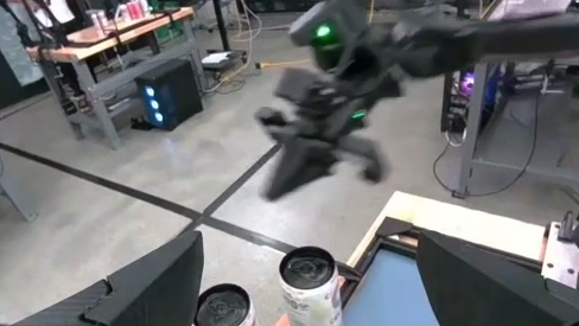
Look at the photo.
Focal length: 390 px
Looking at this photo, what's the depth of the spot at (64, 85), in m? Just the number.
3.22

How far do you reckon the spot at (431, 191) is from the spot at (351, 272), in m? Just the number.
1.54

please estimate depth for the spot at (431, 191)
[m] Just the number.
2.13

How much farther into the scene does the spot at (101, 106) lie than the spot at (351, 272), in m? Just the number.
2.21

